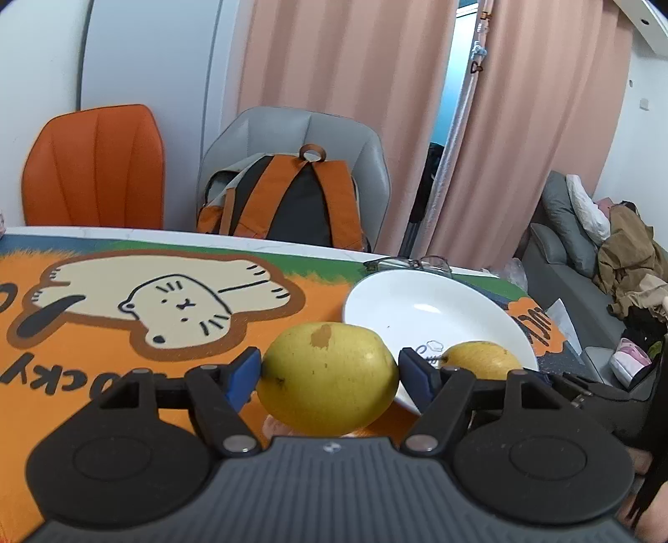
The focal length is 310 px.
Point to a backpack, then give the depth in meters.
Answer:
[288, 201], 0.635 meters

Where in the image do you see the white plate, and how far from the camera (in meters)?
(401, 301), 0.329 meters

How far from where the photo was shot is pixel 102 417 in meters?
0.057

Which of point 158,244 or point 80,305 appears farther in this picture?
point 158,244

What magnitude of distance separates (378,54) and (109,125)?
1.125 m

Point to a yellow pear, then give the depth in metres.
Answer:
(328,378), 0.118 metres

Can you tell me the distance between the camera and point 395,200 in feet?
5.023

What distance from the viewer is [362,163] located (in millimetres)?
713

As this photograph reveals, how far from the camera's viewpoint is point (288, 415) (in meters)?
0.124

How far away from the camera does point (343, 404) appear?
117mm

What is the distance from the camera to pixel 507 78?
45.50 inches

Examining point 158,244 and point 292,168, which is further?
point 292,168

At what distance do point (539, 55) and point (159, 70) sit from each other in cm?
181.4

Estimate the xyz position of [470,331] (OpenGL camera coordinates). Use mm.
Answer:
(157, -59, -323)

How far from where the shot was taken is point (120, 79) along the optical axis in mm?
656

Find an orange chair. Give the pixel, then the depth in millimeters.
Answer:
(94, 167), 686 millimeters

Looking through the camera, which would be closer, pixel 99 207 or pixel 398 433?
pixel 398 433

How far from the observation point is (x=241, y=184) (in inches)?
25.20

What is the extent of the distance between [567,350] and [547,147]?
1715mm

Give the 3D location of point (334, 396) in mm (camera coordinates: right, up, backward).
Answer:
(1, -47, -117)

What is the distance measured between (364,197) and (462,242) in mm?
1230
